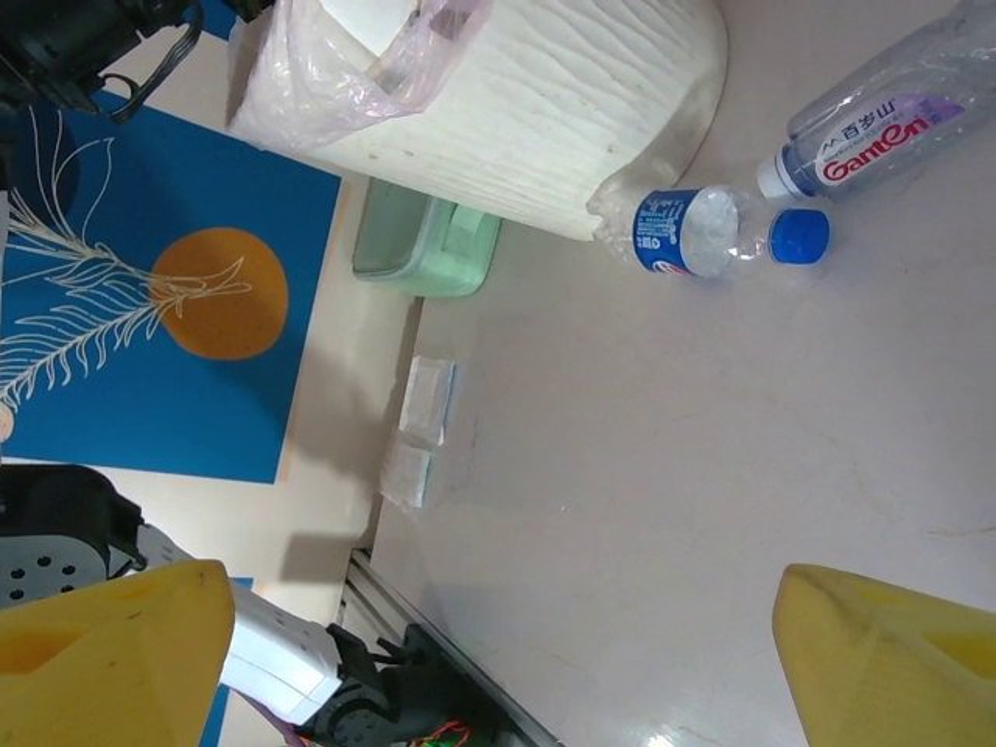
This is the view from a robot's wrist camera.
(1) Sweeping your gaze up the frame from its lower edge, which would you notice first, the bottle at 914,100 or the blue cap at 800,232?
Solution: The blue cap
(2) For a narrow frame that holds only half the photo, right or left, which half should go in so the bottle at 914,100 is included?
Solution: Right
